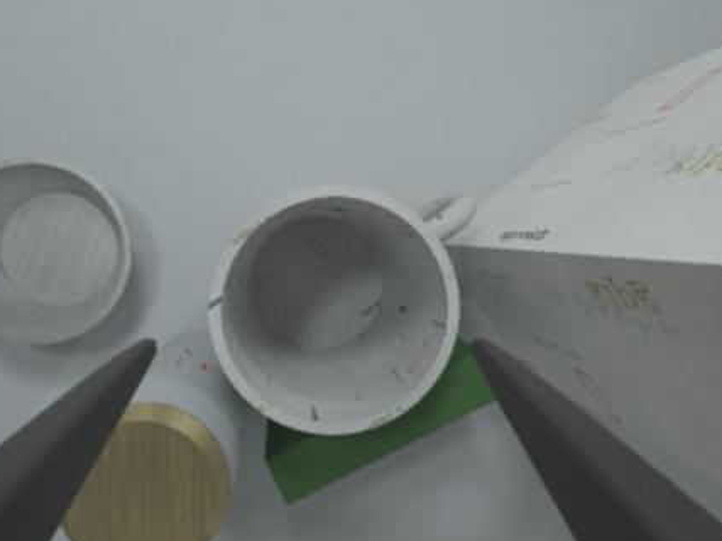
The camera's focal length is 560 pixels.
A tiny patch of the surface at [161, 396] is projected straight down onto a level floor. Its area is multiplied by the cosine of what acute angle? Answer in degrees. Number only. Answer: 89
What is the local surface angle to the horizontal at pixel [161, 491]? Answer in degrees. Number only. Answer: 0
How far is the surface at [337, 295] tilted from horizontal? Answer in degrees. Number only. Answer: 0
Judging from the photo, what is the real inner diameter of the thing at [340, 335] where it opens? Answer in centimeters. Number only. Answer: 8
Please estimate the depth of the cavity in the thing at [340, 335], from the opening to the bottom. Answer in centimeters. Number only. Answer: 11
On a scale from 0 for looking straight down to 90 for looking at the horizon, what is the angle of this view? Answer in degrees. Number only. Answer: 9
